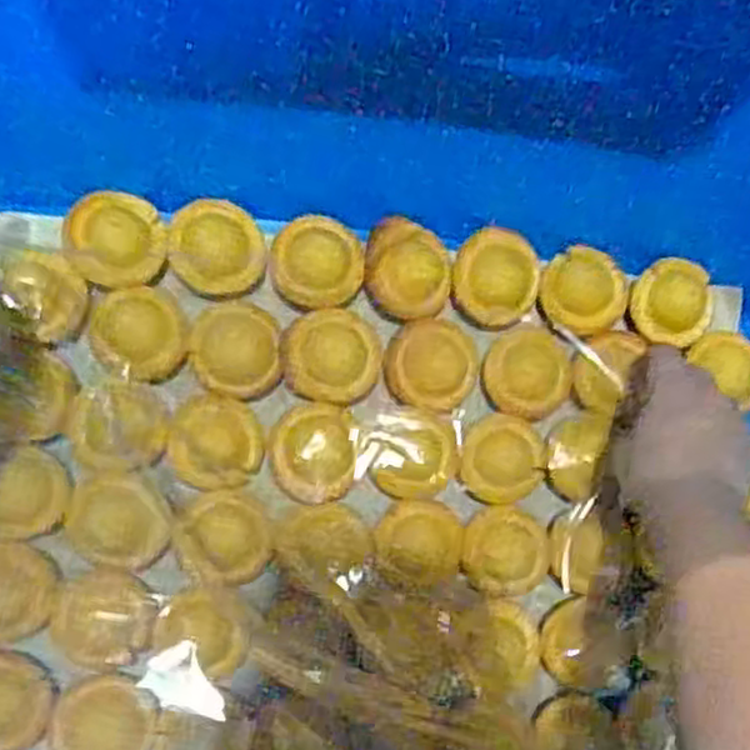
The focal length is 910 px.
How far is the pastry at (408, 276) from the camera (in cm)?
61.9
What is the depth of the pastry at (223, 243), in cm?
61.0
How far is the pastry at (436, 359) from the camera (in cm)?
62.8
